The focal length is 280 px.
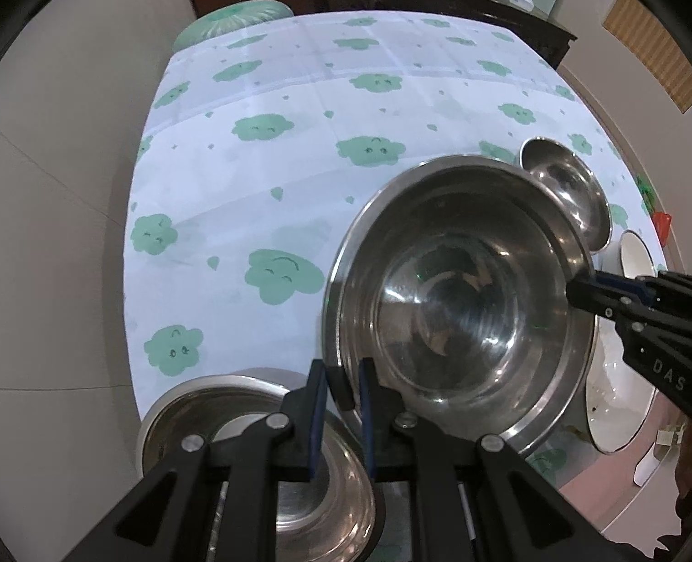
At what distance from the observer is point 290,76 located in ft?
0.96

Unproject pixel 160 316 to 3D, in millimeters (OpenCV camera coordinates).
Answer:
(-171, 30, 215)

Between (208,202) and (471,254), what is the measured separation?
237mm

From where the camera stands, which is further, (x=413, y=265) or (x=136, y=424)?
(x=136, y=424)

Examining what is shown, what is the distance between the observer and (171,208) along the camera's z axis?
24.2cm

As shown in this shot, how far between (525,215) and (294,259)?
7.02 inches

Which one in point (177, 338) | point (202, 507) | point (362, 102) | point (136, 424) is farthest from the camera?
point (136, 424)

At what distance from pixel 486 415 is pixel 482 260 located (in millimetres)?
104

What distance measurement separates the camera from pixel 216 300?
0.722 ft

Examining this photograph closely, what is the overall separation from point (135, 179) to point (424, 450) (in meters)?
0.38

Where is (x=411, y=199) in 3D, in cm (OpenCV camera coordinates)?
(3.3, -4.1, 13.3)

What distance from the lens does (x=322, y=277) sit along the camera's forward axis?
0.23m

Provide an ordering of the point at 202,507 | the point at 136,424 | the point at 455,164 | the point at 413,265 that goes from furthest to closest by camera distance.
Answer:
the point at 136,424 → the point at 413,265 → the point at 455,164 → the point at 202,507

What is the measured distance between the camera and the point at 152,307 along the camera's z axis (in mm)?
217

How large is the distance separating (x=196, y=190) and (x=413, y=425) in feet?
0.92

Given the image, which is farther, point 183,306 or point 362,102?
point 362,102

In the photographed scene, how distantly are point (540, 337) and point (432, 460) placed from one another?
0.15 m

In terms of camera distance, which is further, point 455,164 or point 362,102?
point 362,102

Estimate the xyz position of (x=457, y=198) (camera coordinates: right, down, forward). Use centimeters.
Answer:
(6.3, -4.8, 14.6)

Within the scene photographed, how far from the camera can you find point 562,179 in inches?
8.53

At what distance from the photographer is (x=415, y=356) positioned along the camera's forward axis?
16.6cm

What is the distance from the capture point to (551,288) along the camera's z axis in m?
0.15

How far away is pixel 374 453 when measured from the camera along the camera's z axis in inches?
2.59
